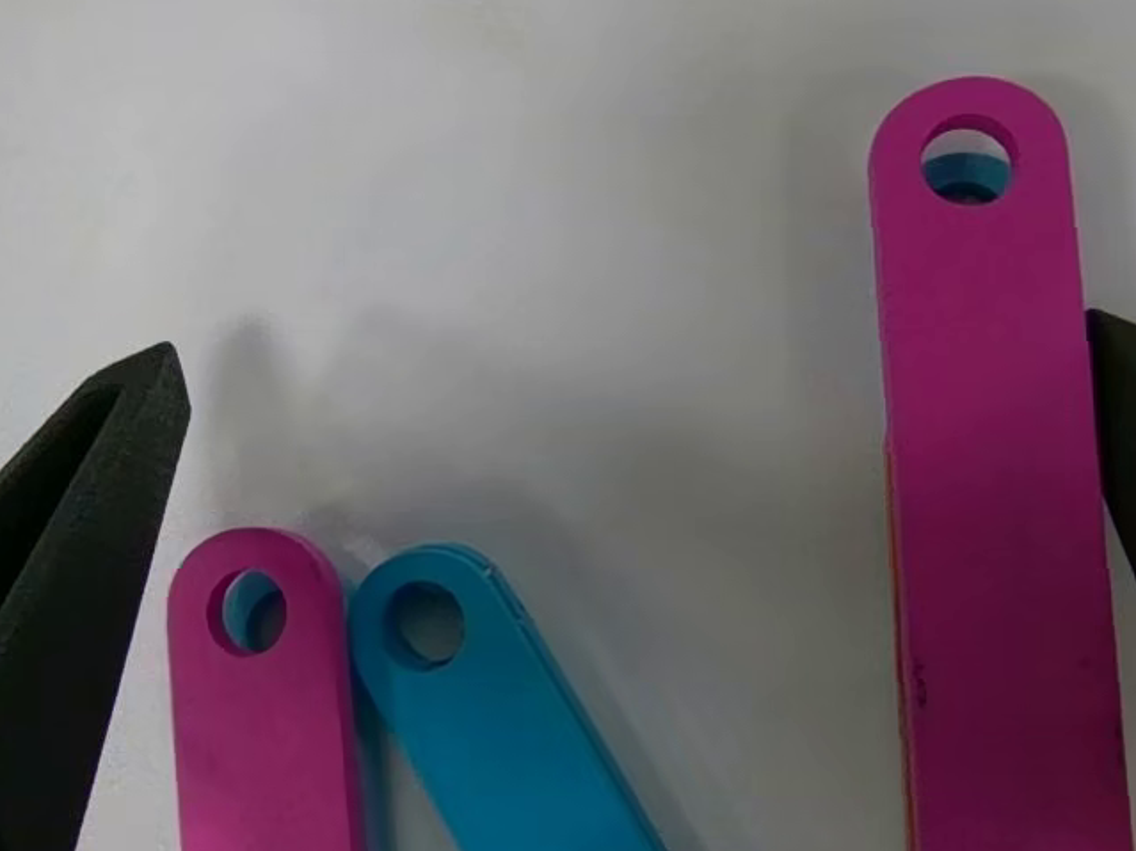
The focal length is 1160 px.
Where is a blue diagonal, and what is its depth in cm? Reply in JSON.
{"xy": [525, 803], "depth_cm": 11.5}
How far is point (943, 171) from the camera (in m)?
0.12
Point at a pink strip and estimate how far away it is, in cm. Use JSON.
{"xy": [267, 803], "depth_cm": 11.7}
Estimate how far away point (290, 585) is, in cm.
11.8
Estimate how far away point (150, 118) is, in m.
0.14
